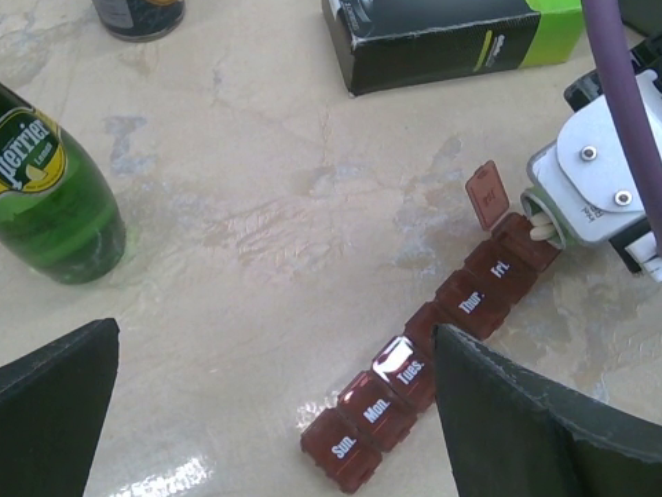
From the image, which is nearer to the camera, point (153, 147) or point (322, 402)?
point (322, 402)

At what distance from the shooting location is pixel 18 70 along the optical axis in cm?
41.8

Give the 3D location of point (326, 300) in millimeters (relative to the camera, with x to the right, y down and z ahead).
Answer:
(-3, 33, 342)

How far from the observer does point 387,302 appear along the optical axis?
0.343m

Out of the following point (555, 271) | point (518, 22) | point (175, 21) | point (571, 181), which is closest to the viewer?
point (571, 181)

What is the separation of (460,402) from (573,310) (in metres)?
0.256

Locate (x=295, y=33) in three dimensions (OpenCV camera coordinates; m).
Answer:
(-0.030, -0.179, 0.444)

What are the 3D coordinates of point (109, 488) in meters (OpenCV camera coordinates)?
(-0.123, 0.133, 0.289)

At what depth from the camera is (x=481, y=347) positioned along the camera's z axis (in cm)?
11.9

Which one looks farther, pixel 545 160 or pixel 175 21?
pixel 175 21

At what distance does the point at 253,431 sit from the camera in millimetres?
306

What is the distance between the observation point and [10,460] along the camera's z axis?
89 mm

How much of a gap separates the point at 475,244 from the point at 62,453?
300 millimetres

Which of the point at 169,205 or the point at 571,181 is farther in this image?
the point at 169,205

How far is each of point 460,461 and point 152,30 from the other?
420mm

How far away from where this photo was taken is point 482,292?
323 millimetres

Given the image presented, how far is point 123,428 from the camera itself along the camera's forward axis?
0.995 ft

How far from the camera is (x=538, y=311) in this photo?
345mm

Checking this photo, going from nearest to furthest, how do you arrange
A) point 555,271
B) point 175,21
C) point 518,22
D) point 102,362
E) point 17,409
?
point 17,409 < point 102,362 < point 555,271 < point 518,22 < point 175,21

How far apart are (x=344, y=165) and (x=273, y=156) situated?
0.053m

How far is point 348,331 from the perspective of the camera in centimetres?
33.5

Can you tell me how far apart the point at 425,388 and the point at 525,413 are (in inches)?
8.60

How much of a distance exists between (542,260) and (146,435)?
0.849ft
